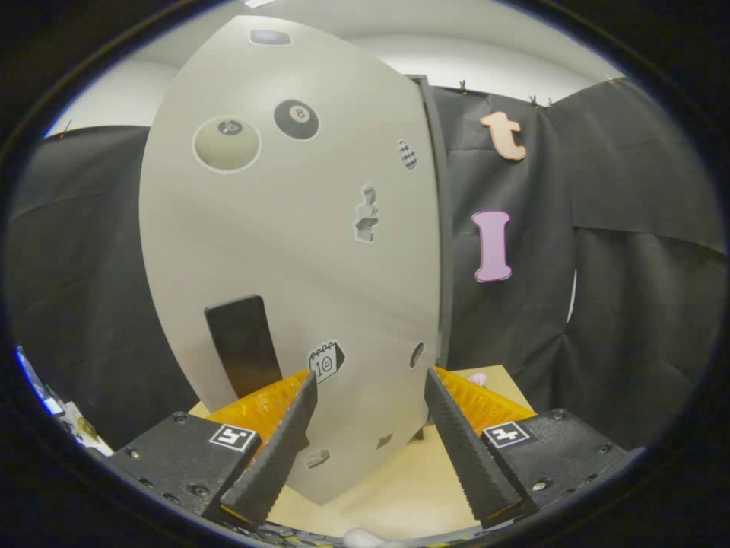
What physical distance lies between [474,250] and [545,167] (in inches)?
23.49

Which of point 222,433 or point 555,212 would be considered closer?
point 222,433

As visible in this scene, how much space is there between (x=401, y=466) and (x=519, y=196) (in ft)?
3.760

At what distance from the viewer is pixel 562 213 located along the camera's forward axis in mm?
822

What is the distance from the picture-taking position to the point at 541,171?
800 millimetres

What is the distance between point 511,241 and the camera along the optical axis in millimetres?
879

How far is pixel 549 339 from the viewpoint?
0.937 meters

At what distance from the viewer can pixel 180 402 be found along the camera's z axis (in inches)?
31.74

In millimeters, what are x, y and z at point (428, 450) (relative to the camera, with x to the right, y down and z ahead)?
(171, 530, 482)

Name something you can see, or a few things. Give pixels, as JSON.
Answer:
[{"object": "pale grey shoe cabinet door", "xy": [295, 251]}, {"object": "light wooden worktop", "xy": [394, 487]}]

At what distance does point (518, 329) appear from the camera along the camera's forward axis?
0.949 m

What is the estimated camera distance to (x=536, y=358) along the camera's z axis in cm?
96.4

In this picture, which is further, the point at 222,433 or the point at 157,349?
the point at 157,349

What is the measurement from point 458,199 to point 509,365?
912 mm

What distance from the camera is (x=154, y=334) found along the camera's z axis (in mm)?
771

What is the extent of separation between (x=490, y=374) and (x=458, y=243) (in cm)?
58.9

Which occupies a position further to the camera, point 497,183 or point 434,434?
point 497,183

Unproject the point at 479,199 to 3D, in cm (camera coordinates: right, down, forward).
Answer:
(44.8, -33.8, 86.7)
